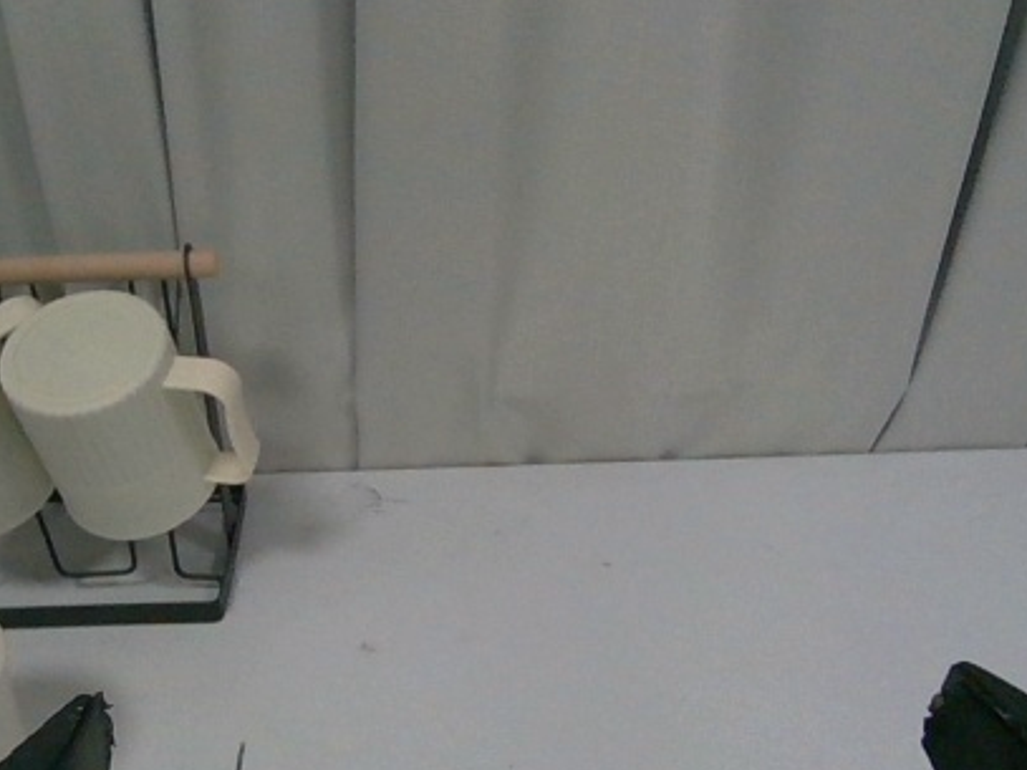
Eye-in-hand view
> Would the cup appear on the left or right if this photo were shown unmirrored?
left
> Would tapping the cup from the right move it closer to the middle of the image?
no
